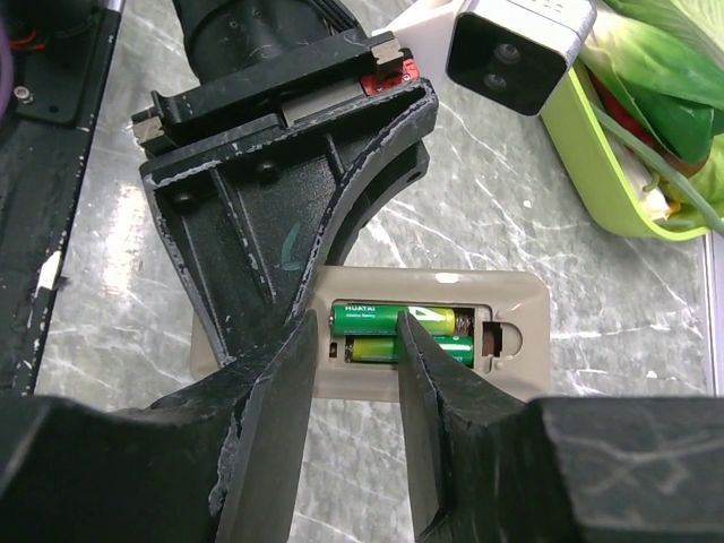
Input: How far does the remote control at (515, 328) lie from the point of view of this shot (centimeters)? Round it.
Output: 16 cm.
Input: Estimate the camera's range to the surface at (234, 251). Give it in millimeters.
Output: 152 mm.
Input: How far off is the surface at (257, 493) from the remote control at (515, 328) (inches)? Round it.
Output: 4 in.
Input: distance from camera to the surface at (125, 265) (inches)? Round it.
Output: 14 in.
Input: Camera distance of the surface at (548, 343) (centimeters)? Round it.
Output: 15 cm.
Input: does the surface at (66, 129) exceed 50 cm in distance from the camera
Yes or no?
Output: No.
